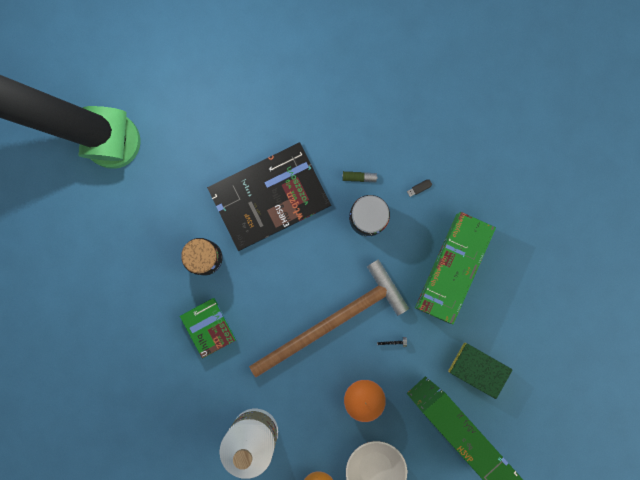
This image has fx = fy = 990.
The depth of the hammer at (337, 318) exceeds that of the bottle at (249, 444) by 0.26 metres.
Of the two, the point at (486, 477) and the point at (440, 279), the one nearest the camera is the point at (486, 477).
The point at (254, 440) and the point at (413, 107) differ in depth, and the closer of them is the point at (254, 440).
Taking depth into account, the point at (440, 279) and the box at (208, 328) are 0.44 metres apart.
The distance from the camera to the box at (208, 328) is 1.87 metres.
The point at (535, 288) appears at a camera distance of 1.90 metres.
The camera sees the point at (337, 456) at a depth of 1.88 metres.
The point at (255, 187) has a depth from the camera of 1.89 metres.
